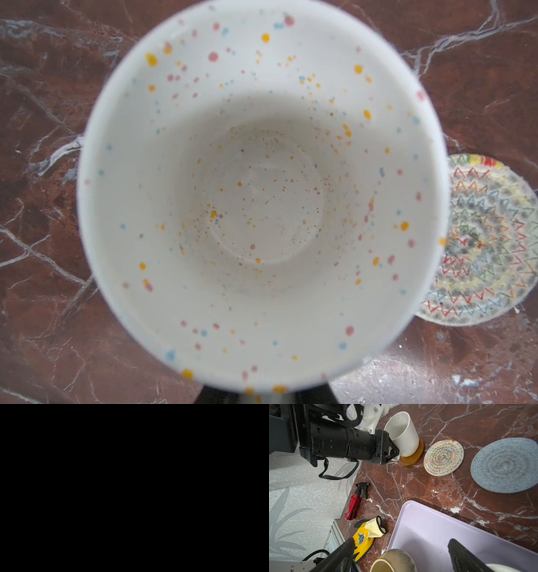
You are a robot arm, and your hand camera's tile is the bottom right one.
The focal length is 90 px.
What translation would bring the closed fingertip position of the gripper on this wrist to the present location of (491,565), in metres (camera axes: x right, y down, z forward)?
(0.111, 0.035, 0.018)

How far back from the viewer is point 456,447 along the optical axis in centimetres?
25.1

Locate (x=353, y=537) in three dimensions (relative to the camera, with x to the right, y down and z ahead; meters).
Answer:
(-0.190, 0.188, 0.389)

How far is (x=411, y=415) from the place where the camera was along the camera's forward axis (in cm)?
40.0

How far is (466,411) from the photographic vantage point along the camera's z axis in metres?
0.264

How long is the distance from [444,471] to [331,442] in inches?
9.91

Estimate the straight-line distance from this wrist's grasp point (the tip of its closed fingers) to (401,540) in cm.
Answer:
21.6

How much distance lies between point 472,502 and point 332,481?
0.658m

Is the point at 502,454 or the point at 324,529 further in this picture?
the point at 324,529

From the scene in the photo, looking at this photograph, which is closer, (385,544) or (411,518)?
(411,518)

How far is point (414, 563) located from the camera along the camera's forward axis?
0.749 ft

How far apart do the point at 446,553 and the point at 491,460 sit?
0.211 m

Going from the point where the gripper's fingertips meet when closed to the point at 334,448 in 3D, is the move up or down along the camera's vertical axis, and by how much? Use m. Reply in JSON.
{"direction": "up", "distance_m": 0.112}

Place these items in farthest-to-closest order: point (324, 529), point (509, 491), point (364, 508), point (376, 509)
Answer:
point (324, 529)
point (364, 508)
point (376, 509)
point (509, 491)

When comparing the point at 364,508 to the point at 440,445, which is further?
the point at 364,508

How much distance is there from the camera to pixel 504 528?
0.172 m

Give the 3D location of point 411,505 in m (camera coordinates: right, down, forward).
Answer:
(0.037, 0.049, 0.294)

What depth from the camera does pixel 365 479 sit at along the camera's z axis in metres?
0.506

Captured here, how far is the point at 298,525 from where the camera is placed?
1.641 ft

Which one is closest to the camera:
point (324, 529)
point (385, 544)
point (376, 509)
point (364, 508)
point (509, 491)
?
point (509, 491)

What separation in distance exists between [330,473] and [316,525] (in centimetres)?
30.1

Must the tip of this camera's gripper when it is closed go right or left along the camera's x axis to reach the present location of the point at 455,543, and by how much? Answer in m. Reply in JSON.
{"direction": "right", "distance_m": 0.049}

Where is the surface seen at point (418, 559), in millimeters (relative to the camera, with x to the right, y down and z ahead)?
(49, 172, 244)

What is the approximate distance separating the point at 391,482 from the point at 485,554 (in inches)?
12.27

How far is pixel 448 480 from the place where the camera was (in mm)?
250

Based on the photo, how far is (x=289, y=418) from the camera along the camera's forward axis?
111 mm

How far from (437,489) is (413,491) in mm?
75
